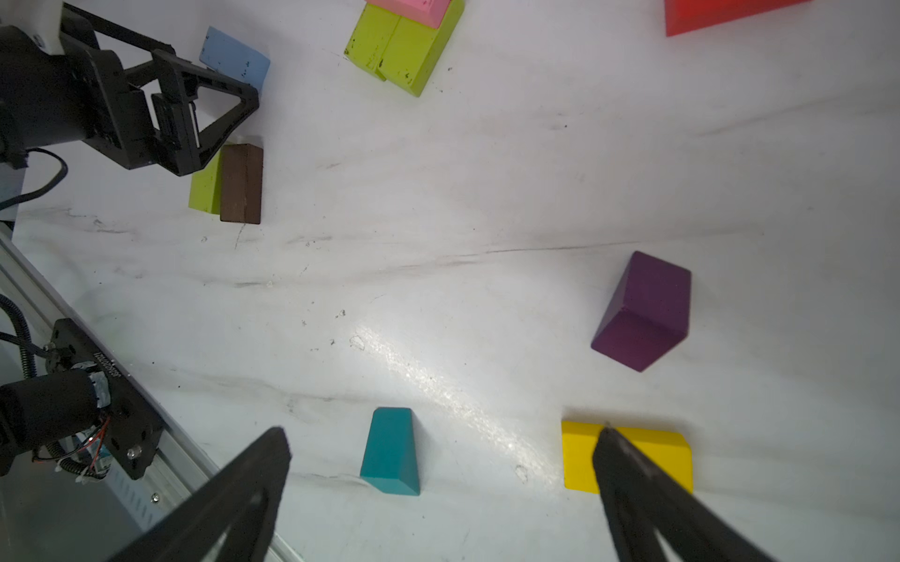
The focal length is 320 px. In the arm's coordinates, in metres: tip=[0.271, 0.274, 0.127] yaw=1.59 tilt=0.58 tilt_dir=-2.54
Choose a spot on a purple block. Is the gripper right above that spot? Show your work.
Purple block: pixel (645, 322)
Spot straight below the gripper: (497, 350)
Error right in the image ~ 0.075 m
Error up in the image ~ 0.025 m
Image right, in the arm's axes = (cos(yaw), sin(yaw)) = (cos(1.59), sin(1.59)) = (-0.019, 1.000)
Image up, in the arm's axes = (-sin(yaw), cos(yaw)) = (-1.000, -0.019)
Move = error right * image right + error up * image up = 0.075 * (-0.019, 1.000) + 0.025 * (-1.000, -0.019) = (-0.026, 0.075) m
Target = tip + move = (0.271, 0.274) + (-0.026, 0.075) = (0.245, 0.349) m
Distance to move = sqrt((-0.026)**2 + 0.075**2) = 0.079 m
Lined up (within 0.02 m)? 0.079 >= 0.02, so no
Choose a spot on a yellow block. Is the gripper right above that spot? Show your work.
Yellow block: pixel (663, 446)
Spot straight below the gripper: (497, 350)
Error right in the image ~ 0.087 m
Error up in the image ~ -0.036 m
Image right, in the arm's axes = (cos(yaw), sin(yaw)) = (cos(1.59), sin(1.59)) = (-0.019, 1.000)
Image up, in the arm's axes = (-sin(yaw), cos(yaw)) = (-1.000, -0.019)
Move = error right * image right + error up * image up = 0.087 * (-0.019, 1.000) + (-0.036) * (-1.000, -0.019) = (0.034, 0.088) m
Target = tip + move = (0.271, 0.274) + (0.034, 0.088) = (0.305, 0.362) m
Distance to move = sqrt(0.034**2 + 0.088**2) = 0.094 m
Lined up (within 0.02 m)? 0.094 >= 0.02, so no
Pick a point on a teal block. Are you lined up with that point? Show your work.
Teal block: pixel (389, 471)
Spot straight below the gripper: (497, 350)
Error right in the image ~ -0.064 m
Error up in the image ~ -0.071 m
Image right, in the arm's axes = (cos(yaw), sin(yaw)) = (cos(1.59), sin(1.59)) = (-0.019, 1.000)
Image up, in the arm's axes = (-sin(yaw), cos(yaw)) = (-1.000, -0.019)
Move = error right * image right + error up * image up = -0.064 * (-0.019, 1.000) + (-0.071) * (-1.000, -0.019) = (0.072, -0.063) m
Target = tip + move = (0.271, 0.274) + (0.072, -0.063) = (0.343, 0.211) m
Distance to move = sqrt(0.072**2 + (-0.063)**2) = 0.096 m
Lined up (within 0.02 m)? 0.096 >= 0.02, so no
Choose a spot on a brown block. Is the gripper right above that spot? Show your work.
Brown block: pixel (242, 157)
Spot straight below the gripper: (497, 350)
Error right in the image ~ -0.201 m
Error up in the image ~ 0.136 m
Image right, in the arm's axes = (cos(yaw), sin(yaw)) = (cos(1.59), sin(1.59)) = (-0.019, 1.000)
Image up, in the arm's axes = (-sin(yaw), cos(yaw)) = (-1.000, -0.019)
Move = error right * image right + error up * image up = -0.201 * (-0.019, 1.000) + 0.136 * (-1.000, -0.019) = (-0.132, -0.204) m
Target = tip + move = (0.271, 0.274) + (-0.132, -0.204) = (0.139, 0.070) m
Distance to move = sqrt((-0.132)**2 + (-0.204)**2) = 0.243 m
Lined up (within 0.02 m)? 0.243 >= 0.02, so no
